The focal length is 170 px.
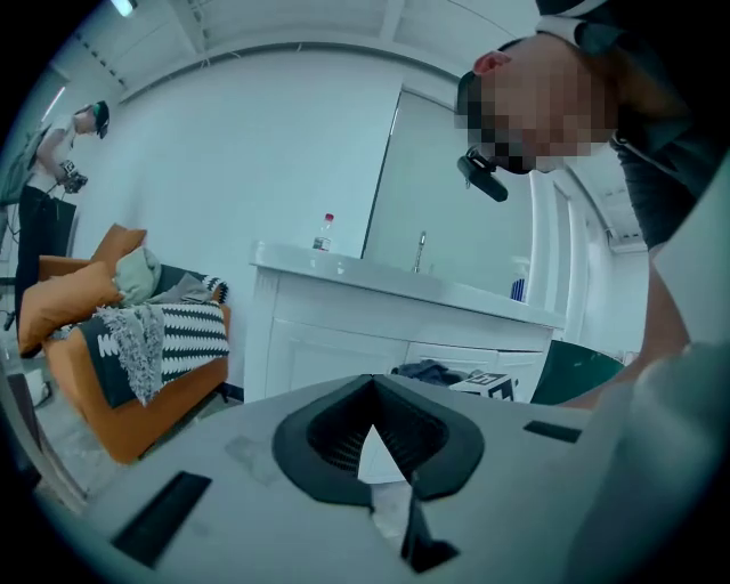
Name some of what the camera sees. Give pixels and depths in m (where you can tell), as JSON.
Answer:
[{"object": "counter", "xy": [398, 286], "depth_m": 0.312}, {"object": "tap", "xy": [422, 238]}, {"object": "cloth", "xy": [427, 372], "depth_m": 0.337}, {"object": "bottle", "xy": [325, 232], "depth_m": 0.608}]

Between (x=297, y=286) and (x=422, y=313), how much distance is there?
0.865 feet

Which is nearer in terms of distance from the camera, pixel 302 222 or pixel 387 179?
pixel 302 222

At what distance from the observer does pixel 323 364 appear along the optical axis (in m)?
0.333

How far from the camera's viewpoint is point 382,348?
354mm

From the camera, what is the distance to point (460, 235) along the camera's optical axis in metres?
1.067

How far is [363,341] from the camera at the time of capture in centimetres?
34.5

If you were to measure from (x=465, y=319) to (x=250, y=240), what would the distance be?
35.50 inches

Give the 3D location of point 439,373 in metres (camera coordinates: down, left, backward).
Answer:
(0.175, -0.151, -0.337)

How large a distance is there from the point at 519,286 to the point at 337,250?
0.797 metres

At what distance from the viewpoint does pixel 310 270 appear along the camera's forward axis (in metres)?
0.282

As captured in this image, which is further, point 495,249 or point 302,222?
point 495,249

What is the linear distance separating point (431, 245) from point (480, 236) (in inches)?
17.19

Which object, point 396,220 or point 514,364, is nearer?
point 514,364

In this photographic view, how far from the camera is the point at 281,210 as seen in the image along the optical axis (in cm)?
71.1

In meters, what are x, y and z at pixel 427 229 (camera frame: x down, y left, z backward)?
(-0.399, -0.365, -1.025)

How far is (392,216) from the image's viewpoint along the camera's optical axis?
0.987 meters

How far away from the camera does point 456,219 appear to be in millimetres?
1058
